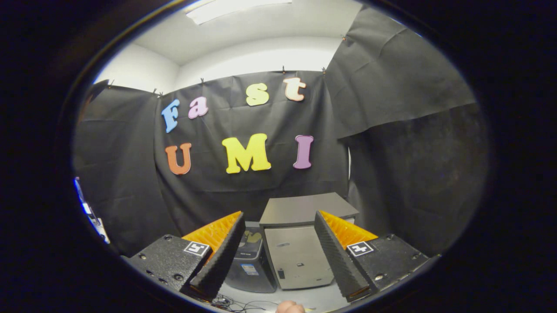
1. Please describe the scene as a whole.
Black fabric covers the walls of a room, and large colourful letters spelling "Fast UMI" are displayed on it. A grey box-shaped object and a smaller dark object stand beneath the letters. Two dark gripper jaws with orange parts and black-and-white markers extend into view from the lower left and lower right.
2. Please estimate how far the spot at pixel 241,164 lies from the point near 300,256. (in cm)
76.4 centimeters
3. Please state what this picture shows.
The picture shows a fisheye view past two gripper jaws toward a grey box-shaped object and a smaller dark one, with colourful letters on a black backdrop behind them.
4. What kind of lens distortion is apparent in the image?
Strong fisheye distortion.
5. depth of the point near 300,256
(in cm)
40.8 centimeters
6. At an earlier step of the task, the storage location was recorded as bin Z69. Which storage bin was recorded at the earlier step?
The recorded storage bin was Z69.
